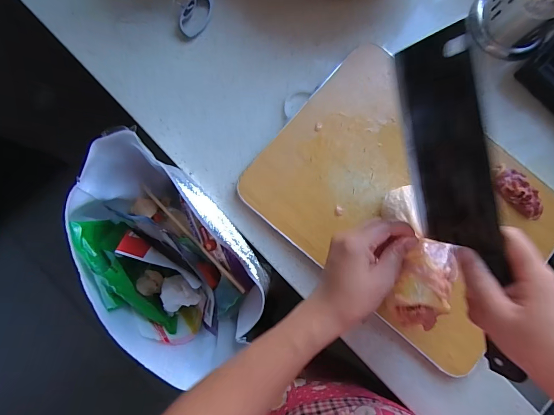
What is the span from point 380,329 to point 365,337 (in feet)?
0.07

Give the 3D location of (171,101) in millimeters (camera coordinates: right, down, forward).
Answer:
(-146, -149, 466)

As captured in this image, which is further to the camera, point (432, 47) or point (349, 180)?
point (349, 180)

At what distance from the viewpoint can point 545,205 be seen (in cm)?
44.1

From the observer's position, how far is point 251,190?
1.440ft

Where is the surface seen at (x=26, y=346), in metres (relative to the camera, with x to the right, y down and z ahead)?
(-0.964, 0.536, 1.345)

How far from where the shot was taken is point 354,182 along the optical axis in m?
0.45

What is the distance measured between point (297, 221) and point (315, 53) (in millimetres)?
248

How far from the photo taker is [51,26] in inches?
18.45

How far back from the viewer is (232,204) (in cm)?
45.7

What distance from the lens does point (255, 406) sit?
0.28 meters

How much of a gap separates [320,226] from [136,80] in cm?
32.7

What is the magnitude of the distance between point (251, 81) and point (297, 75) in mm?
67

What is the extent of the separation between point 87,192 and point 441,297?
0.43 m

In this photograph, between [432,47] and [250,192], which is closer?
[432,47]

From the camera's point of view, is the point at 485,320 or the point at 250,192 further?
the point at 250,192

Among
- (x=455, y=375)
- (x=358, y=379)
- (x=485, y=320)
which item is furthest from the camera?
(x=358, y=379)

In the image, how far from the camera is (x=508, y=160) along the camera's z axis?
453 mm

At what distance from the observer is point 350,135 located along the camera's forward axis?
0.45 meters

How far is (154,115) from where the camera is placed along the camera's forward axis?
0.46 m

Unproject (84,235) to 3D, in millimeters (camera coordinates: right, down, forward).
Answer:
(-249, 35, 444)

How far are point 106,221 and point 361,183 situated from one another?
1.186 feet

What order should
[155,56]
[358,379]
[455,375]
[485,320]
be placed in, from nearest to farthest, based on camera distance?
[485,320]
[455,375]
[155,56]
[358,379]
